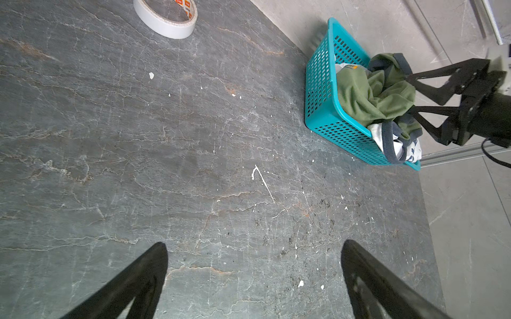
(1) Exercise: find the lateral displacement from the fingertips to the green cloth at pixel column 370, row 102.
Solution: 22.4 centimeters to the right
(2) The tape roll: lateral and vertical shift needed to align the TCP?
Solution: 12.6 centimeters to the left and 12.5 centimeters up
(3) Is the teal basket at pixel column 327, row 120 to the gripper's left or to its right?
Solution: Right
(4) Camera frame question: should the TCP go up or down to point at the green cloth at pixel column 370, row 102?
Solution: Up
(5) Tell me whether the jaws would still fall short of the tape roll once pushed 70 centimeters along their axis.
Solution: No
